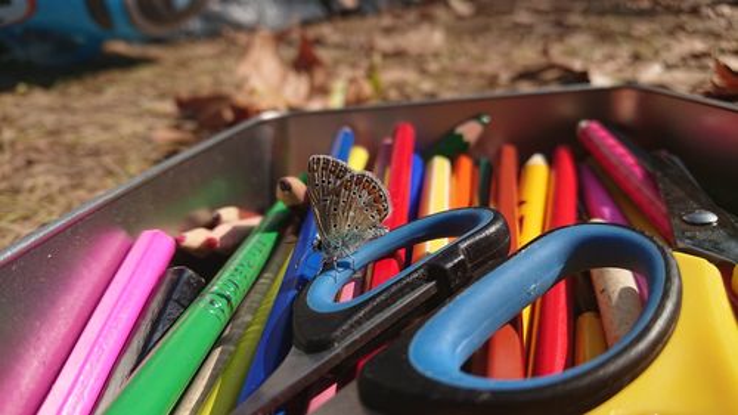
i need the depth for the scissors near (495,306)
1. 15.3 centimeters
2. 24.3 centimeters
2. 24.3 centimeters
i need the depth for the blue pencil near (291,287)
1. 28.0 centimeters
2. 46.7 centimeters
1. 28.0 centimeters
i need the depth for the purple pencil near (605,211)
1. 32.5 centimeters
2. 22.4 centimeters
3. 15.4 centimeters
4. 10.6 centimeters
1. 32.5 centimeters
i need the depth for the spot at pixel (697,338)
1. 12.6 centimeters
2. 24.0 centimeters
2. 24.0 centimeters
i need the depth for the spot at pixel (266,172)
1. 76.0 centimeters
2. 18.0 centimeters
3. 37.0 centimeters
3. 37.0 centimeters
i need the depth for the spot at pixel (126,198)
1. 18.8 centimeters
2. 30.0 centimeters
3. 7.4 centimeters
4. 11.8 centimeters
2. 30.0 centimeters
